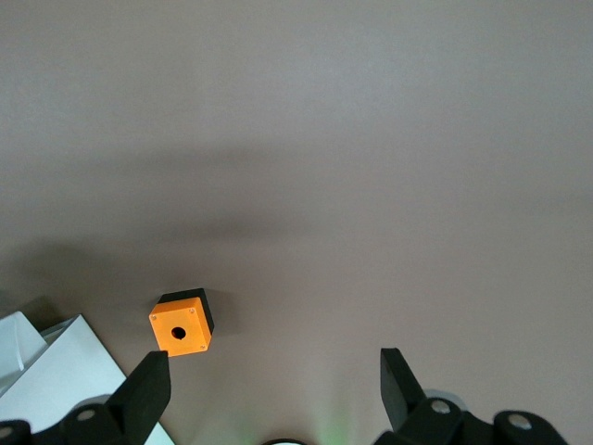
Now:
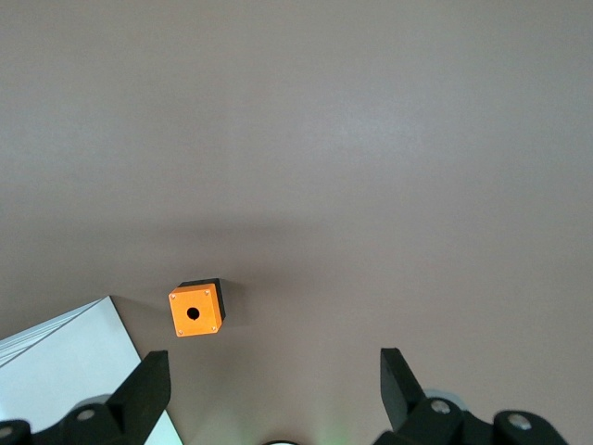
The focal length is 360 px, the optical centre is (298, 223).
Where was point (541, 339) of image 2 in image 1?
[542, 326]
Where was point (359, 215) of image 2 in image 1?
[356, 212]
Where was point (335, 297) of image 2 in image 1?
[332, 299]
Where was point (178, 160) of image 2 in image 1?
[142, 161]
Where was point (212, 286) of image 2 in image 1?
[197, 300]
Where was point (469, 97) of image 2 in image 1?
[480, 73]
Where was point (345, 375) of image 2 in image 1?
[344, 373]
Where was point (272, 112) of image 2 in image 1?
[251, 99]
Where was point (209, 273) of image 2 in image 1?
[192, 282]
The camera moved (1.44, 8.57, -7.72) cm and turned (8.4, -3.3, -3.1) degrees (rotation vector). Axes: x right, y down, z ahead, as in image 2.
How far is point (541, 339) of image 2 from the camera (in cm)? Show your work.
Match in image 1: (542, 326)
Lens distortion: small
With the camera's turn undone = (542, 326) rotated by (-8.4, 3.3, 3.1) degrees = (581, 408)
Shift in y = 408 - 339 = 69 px
Pixels from centre = 408 - 223 = 185 px
Depth = (focal length * move down - pixels from centre * move ahead) / shift = (360 * 8.57 - 185 * (-7.72)) / 69 = (3085.2 - (-1428.2)) / 69 = 4513.4 / 69 = 65.4 cm
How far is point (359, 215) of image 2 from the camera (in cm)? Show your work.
Match in image 1: (356, 212)
Lens distortion: small
With the camera's turn undone = (356, 212) rotated by (-8.4, 3.3, 3.1) degrees = (377, 269)
Shift in y = 269 - 215 = 54 px
Pixels from centre = 269 - 223 = 46 px
Depth = (focal length * move down - pixels from centre * move ahead) / shift = (360 * 8.57 - 46 * (-7.72)) / 54 = (3085.2 - (-355.12)) / 54 = 3440.32 / 54 = 63.7 cm
